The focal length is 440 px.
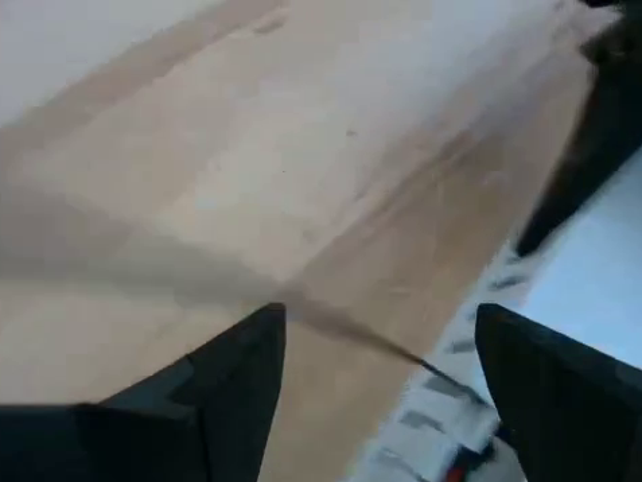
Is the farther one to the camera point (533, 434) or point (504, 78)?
point (504, 78)

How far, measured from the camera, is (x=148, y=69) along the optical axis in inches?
7.13

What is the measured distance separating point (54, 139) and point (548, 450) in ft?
0.60

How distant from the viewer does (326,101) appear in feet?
0.66

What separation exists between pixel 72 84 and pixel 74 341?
0.10 metres

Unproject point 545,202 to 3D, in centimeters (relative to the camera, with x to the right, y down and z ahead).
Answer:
(8.1, -1.4, 15.5)

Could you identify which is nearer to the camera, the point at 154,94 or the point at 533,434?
the point at 533,434

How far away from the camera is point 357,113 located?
20.4cm

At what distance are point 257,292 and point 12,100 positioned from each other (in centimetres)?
11.6

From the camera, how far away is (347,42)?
21.2 centimetres

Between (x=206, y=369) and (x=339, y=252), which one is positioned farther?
(x=339, y=252)

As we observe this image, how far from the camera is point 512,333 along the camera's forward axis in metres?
0.08

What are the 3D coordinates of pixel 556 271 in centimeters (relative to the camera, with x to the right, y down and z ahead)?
(8.1, 1.0, 14.7)

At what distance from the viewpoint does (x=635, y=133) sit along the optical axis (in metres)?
0.14

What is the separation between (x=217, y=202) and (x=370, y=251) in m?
0.07

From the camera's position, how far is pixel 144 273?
0.16 meters

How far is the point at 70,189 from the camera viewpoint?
162 mm
